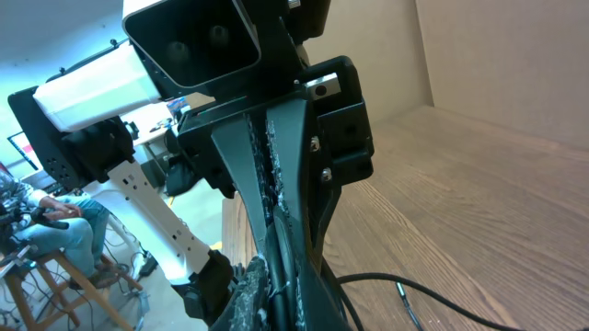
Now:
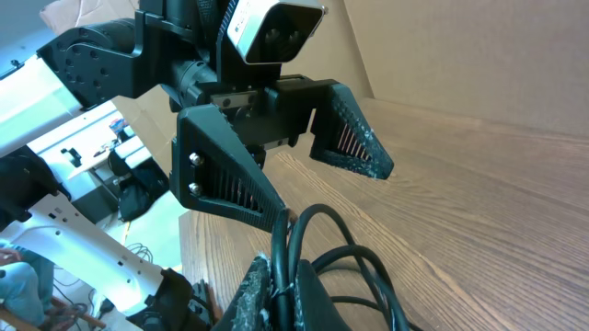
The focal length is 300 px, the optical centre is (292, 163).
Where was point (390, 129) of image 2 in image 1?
[449, 140]
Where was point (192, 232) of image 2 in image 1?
[234, 215]
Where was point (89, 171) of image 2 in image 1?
[144, 145]
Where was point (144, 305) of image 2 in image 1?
[188, 281]
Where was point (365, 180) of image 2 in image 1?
[416, 191]
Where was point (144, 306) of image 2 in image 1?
[188, 281]
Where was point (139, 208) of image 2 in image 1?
[183, 185]
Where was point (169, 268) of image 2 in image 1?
[216, 250]
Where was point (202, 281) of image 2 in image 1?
[239, 265]
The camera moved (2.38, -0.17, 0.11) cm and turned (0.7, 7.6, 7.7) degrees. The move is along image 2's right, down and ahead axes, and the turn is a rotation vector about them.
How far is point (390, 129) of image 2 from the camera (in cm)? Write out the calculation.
Match in image 1: (449, 140)
Lens distortion: small
With the camera's turn undone = (449, 140) rotated by (-0.7, -7.6, -7.7) degrees = (397, 128)
Disparity in x = 397 - 390 = 7 px, too small to triangulate
Depth by eye: about 85.8 cm
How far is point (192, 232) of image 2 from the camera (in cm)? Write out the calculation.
Match in image 1: (234, 215)
Lens distortion: small
With the camera's turn undone = (234, 215) rotated by (-0.7, -7.6, -7.7) degrees = (199, 231)
Disparity in x = 199 - 192 = 7 px, too small to triangulate
Depth by eye: about 86.5 cm
